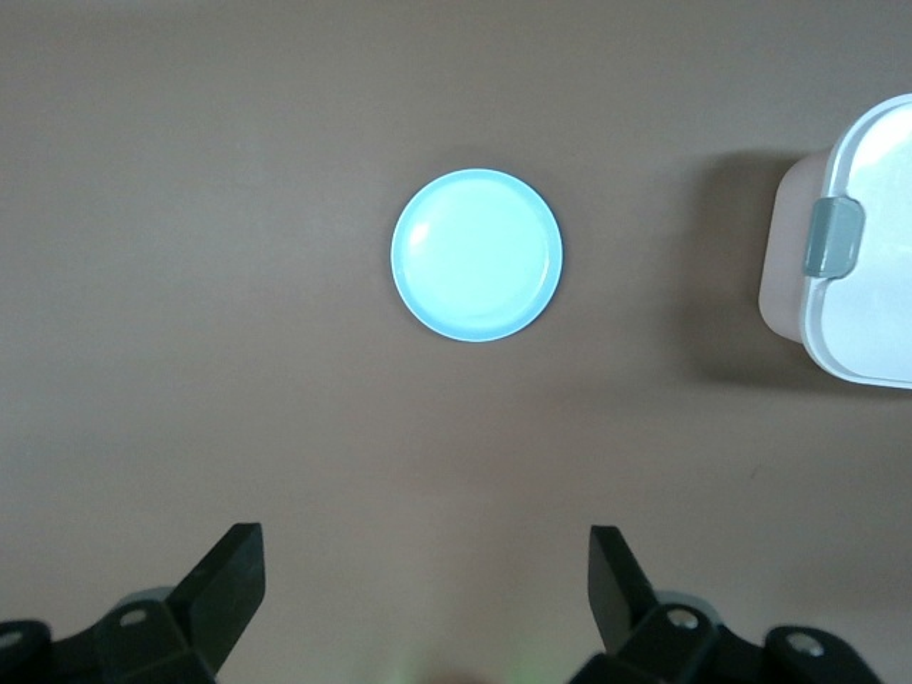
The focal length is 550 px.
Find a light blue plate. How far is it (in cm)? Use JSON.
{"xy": [476, 238], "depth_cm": 60.9}
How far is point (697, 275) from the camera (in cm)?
61.4
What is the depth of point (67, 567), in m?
0.699
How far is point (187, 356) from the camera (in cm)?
64.9
